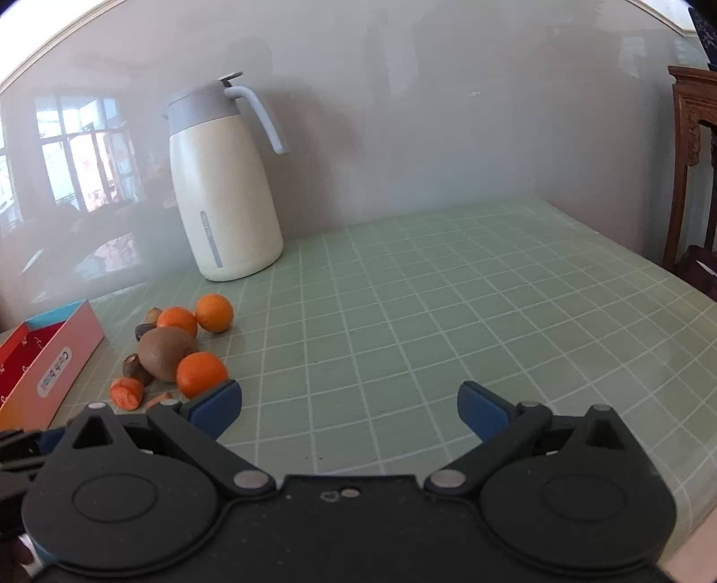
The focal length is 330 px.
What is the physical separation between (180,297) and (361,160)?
0.337 meters

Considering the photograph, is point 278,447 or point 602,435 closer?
point 602,435

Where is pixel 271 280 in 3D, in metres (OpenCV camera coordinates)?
(-0.098, -0.030, 0.396)

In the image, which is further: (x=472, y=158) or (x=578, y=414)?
(x=472, y=158)

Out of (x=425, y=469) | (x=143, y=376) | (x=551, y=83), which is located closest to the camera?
(x=425, y=469)

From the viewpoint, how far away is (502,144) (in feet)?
1.619

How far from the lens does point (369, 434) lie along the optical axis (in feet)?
0.619

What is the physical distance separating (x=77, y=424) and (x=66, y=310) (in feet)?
1.371

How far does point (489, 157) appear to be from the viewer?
0.503m

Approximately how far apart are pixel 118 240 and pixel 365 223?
17.43 inches

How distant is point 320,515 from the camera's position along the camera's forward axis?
0.048 meters

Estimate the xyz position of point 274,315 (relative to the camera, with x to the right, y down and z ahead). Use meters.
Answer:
(-0.077, 0.010, 0.325)

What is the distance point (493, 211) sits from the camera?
486mm

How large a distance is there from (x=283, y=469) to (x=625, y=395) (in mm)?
222

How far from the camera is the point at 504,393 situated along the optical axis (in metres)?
0.191

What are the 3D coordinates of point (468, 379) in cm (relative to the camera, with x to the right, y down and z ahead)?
(7.7, 4.9, 21.0)

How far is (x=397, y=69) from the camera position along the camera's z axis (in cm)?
42.2

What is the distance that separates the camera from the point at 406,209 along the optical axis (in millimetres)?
533

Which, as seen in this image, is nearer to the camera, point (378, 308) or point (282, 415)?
point (282, 415)

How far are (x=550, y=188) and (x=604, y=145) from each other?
0.640 feet

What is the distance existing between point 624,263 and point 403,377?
297 mm

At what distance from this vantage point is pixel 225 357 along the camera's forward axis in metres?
0.279

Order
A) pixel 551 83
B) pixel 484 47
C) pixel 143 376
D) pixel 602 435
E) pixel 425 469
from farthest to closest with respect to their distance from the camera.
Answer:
pixel 551 83, pixel 484 47, pixel 143 376, pixel 425 469, pixel 602 435
